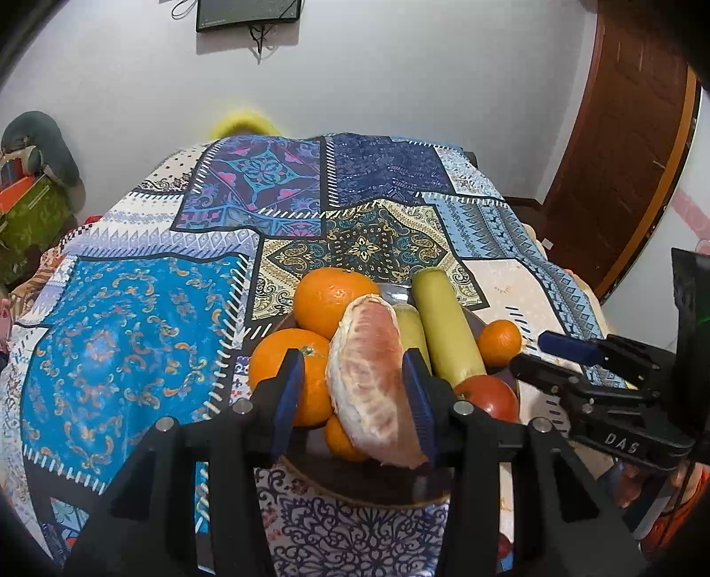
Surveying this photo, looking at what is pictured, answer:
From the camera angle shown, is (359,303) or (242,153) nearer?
(359,303)

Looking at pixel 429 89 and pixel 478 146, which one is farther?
pixel 478 146

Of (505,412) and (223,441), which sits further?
(505,412)

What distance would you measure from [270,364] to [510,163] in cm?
191.5

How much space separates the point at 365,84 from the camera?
3.146 feet

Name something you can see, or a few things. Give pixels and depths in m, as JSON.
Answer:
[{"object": "pink peeled pomelo wedge", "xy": [377, 382], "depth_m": 0.127}]

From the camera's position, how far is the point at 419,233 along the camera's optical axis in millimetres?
331

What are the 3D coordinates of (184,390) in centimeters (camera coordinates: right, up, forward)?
(-13.0, -7.9, 16.6)

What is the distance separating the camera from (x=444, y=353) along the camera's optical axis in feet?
0.594

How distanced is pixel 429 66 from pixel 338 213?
1150 mm

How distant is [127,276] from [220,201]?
0.152 m

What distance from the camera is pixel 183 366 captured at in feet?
0.589

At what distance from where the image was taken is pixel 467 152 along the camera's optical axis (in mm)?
1207

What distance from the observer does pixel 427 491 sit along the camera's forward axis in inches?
4.71

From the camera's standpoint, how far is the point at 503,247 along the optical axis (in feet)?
1.156

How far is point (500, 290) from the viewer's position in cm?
27.7

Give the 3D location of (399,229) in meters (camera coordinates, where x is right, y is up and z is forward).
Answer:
(0.054, 0.071, 0.336)

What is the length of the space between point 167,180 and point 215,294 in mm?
230
